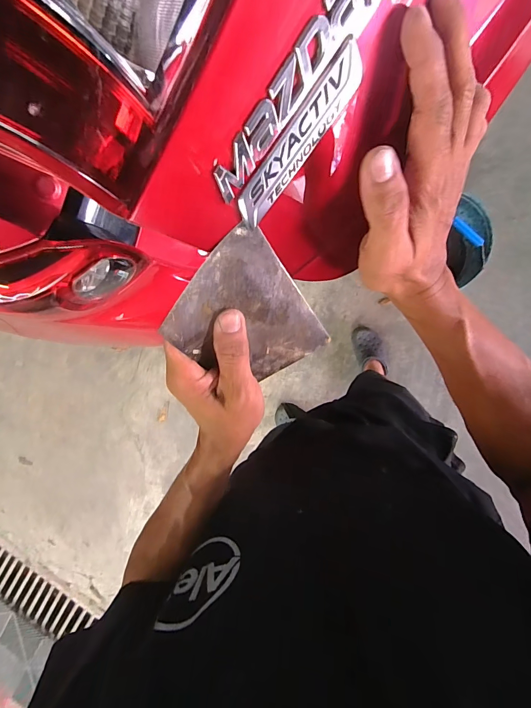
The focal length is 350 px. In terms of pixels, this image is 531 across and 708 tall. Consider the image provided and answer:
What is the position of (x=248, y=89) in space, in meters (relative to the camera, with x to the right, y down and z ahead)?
(-0.009, -0.138, 0.184)

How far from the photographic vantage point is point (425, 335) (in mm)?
299

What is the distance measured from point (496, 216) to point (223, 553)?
1520 millimetres

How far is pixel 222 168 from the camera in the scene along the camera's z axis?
0.202 m

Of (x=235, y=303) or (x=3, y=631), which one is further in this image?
(x=3, y=631)

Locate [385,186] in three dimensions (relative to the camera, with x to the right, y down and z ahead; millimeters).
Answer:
(69, -96, 204)

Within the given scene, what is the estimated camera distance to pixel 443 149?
0.691ft

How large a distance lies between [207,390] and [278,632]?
0.287 metres

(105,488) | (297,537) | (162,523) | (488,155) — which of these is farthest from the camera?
(105,488)

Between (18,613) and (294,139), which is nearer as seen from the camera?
(294,139)

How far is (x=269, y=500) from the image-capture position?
427 mm

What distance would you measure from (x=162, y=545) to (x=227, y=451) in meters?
0.137

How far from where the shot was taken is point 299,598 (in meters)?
0.384

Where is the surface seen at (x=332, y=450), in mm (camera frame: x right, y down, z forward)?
(83, 119, 437)

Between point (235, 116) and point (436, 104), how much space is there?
11.2 cm

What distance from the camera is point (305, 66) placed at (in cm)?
18.3

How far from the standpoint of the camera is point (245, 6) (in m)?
0.164

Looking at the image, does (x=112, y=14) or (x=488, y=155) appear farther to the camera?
(x=488, y=155)

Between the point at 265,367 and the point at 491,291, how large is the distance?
1.381m

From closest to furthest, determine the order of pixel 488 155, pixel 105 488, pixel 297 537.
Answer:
pixel 297 537
pixel 488 155
pixel 105 488

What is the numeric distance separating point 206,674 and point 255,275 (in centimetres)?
38.7

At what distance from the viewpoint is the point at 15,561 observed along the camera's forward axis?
5.829 feet

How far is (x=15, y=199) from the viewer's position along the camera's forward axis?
59.6cm
